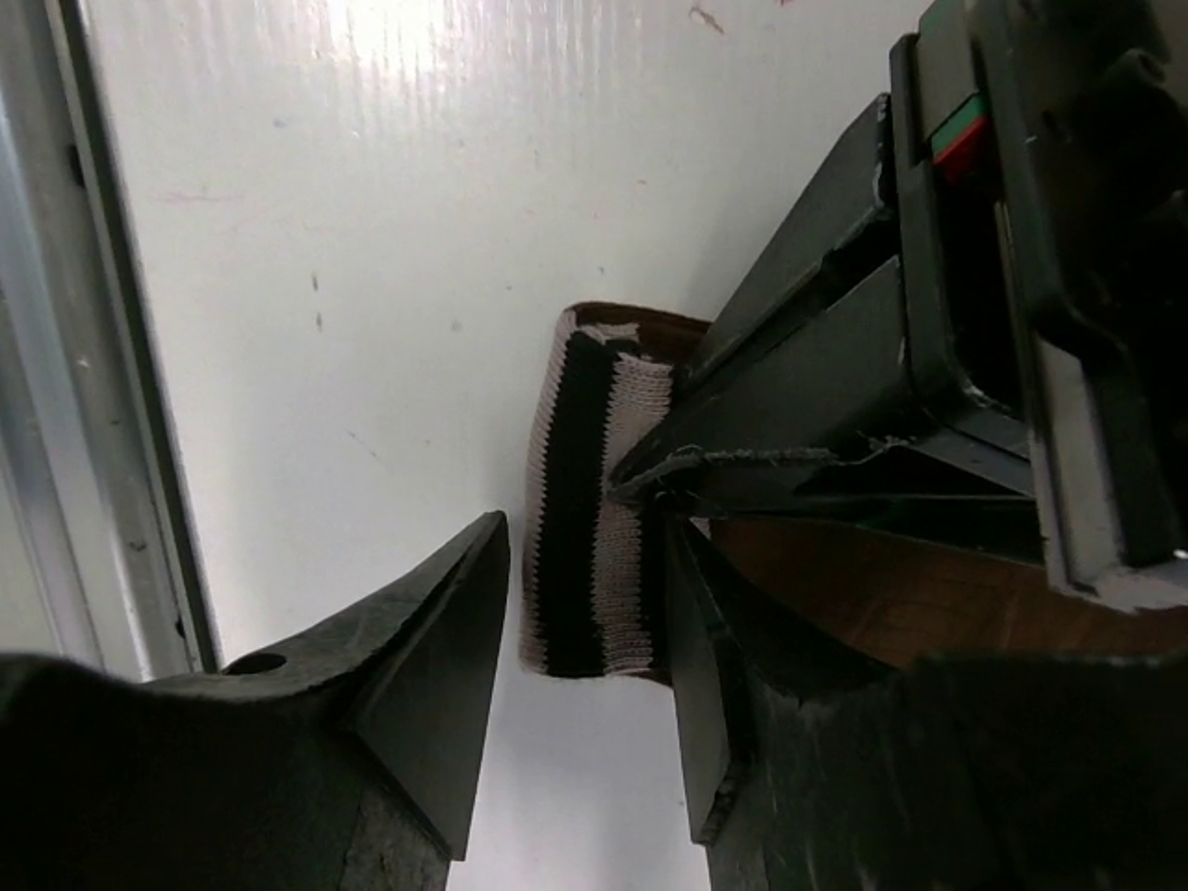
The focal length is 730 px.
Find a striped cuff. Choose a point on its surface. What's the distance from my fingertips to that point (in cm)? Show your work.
Where the fingertips would meet: at (582, 532), depth ≈ 14.9 cm
Striped cuff: at (591, 427), depth ≈ 14.0 cm
Ahead = object depth - fingertip depth = 14.0 - 14.9 = -0.9 cm
Right of the fingertips ≈ 0.2 cm
Down from the fingertips ≈ -2.1 cm
Straight-line distance = √(ahead² + right² + down²) = √((-0.9)² + 0.2² + (-2.1)²) = 2.3 cm
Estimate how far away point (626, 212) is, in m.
0.141
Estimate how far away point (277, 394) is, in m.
0.150
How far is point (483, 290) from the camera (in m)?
0.145
